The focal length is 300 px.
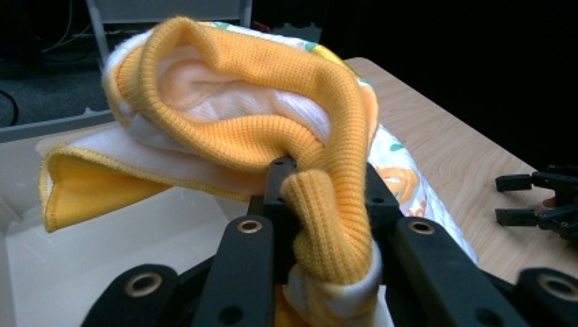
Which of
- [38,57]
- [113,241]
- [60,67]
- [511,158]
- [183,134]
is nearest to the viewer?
[183,134]

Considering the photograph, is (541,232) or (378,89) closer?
(541,232)

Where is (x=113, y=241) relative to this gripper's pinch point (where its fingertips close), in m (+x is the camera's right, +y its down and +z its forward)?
(-0.167, 0.063, 0.150)

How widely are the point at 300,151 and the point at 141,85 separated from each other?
5.0cm

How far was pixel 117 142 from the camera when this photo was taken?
9.9 centimetres

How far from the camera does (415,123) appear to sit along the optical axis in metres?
0.512

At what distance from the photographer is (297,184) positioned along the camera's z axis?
0.071 metres

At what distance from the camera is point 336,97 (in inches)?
3.44

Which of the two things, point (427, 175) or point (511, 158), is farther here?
point (511, 158)

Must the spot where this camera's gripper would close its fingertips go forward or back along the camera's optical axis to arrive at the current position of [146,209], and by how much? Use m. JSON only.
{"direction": "forward", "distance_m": 0.179}

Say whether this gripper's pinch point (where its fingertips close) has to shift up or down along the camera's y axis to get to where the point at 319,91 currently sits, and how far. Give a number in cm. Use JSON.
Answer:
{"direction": "up", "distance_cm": 3.0}

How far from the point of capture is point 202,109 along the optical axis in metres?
0.096

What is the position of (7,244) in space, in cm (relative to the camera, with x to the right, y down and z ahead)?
(-23.3, 6.7, 24.3)

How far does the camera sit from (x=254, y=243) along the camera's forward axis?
0.065 m

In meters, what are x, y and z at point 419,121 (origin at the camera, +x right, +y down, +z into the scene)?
(0.228, -0.074, 0.518)

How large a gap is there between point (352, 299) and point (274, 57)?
2.84 inches

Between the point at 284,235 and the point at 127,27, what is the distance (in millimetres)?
2061

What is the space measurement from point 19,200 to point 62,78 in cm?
153.3

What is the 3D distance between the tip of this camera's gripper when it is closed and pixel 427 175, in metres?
0.363

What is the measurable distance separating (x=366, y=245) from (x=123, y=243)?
26.2cm

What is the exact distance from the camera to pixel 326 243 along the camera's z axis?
0.217ft

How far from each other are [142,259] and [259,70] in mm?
233

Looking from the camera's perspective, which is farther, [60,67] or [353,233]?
[60,67]

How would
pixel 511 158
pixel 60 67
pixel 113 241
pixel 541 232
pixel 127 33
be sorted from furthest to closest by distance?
pixel 127 33
pixel 60 67
pixel 511 158
pixel 541 232
pixel 113 241

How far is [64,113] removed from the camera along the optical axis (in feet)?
4.203

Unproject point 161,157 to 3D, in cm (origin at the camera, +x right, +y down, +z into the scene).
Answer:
(-4.4, -0.2, 10.1)

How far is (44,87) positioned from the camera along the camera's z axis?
53.39 inches
